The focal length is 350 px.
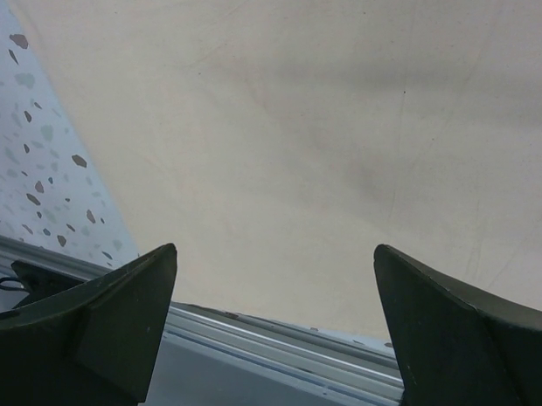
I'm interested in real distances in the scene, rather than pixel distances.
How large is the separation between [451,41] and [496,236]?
130 millimetres

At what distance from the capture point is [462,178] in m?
0.214

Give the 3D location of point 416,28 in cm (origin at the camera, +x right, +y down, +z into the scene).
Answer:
(7.7, -9.2, 18.0)

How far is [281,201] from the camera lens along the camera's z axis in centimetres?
28.0

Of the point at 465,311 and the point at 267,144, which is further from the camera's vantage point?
the point at 267,144

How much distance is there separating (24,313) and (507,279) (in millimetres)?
280

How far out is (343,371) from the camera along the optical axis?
38.4 cm

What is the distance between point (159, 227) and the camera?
36.4cm

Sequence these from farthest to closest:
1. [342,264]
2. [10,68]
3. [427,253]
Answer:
1. [10,68]
2. [342,264]
3. [427,253]

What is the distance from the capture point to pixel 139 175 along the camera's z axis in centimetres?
33.2

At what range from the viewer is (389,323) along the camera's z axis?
12.7 cm

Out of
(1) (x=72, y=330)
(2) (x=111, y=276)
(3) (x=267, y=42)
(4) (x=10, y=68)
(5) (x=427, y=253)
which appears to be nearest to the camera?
(1) (x=72, y=330)

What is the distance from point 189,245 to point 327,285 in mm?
148

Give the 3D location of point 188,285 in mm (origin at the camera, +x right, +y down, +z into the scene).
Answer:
(-97, 98, 404)

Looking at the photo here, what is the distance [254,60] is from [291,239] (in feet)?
0.487

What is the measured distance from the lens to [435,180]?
221 mm

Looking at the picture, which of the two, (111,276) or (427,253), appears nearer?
(111,276)

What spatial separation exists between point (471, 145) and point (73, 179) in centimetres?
38.0

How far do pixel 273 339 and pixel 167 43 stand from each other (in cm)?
32.3

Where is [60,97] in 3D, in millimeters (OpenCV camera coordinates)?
(-190, -96, 314)

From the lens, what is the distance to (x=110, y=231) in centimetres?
41.0

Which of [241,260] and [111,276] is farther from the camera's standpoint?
[241,260]

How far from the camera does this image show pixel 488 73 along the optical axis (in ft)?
0.586
